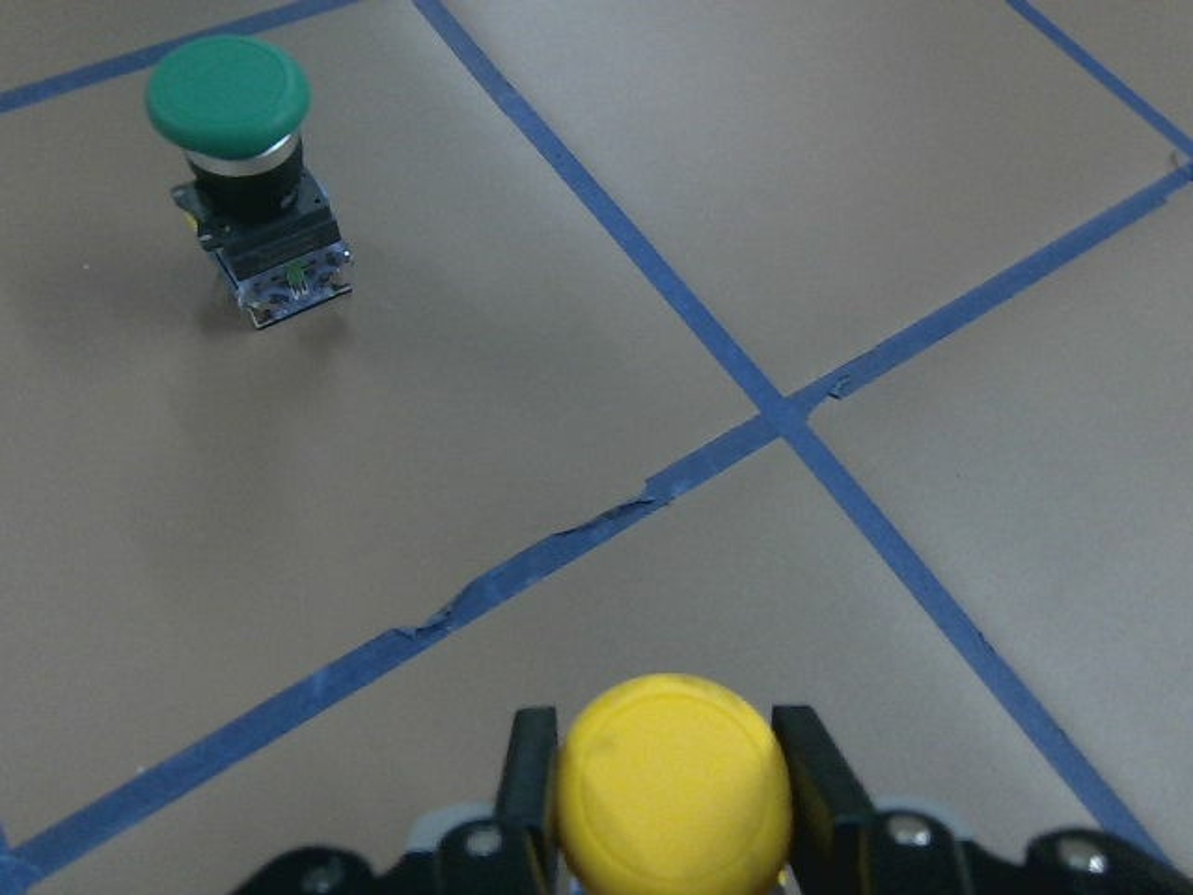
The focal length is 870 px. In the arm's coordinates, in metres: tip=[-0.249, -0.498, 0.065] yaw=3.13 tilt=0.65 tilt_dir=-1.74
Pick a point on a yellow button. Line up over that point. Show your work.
Yellow button: at (673, 797)
Where the gripper would land: (664, 759)
Offset right in the picture ≈ -0.003 m
Offset up in the picture ≈ -0.010 m
Picture right, in the arm's axes = (cos(yaw), sin(yaw)) = (cos(3.13), sin(3.13)) = (-1.000, 0.012)
Picture up, in the arm's axes = (-sin(yaw), cos(yaw)) = (-0.012, -1.000)
Move = offset right × picture right + offset up × picture up = -0.003 × (-1.000, 0.012) + (-0.010) × (-0.012, -1.000) = (0.003, 0.010) m
Goal = tip + move = (-0.249, -0.498) + (0.003, 0.010) = (-0.246, -0.488) m
Distance to move = √(0.003² + 0.010²) = 0.010 m
Lined up before moving (within 0.02 m)? 0.010 < 0.02, so yes
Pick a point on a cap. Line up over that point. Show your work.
Cap: at (226, 94)
Where the gripper would land: (664, 759)
Offset right in the picture ≈ -0.103 m
Offset up in the picture ≈ 0.152 m
Picture right, in the arm's axes = (cos(yaw), sin(yaw)) = (cos(3.13), sin(3.13)) = (-1.000, 0.012)
Picture up, in the arm's axes = (-sin(yaw), cos(yaw)) = (-0.012, -1.000)
Move = offset right × picture right + offset up × picture up = -0.103 × (-1.000, 0.012) + 0.152 × (-0.012, -1.000) = (0.101, -0.153) m
Goal = tip + move = (-0.249, -0.498) + (0.101, -0.153) = (-0.148, -0.651) m
Distance to move = √(0.101² + (-0.153)²) = 0.183 m
Lined up before moving (within 0.02 m)? 0.183 ≥ 0.02, so no
